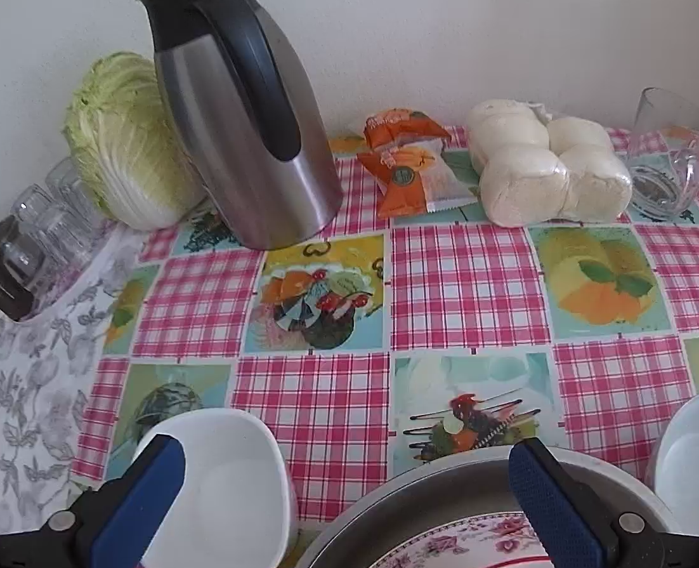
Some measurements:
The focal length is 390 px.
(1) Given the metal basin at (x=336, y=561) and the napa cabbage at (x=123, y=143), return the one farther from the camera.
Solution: the napa cabbage
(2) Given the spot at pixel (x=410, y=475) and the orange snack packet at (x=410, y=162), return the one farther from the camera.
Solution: the orange snack packet at (x=410, y=162)
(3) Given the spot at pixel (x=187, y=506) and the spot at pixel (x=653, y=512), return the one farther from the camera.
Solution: the spot at pixel (x=187, y=506)
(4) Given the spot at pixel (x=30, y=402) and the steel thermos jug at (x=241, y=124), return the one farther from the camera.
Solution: the spot at pixel (x=30, y=402)
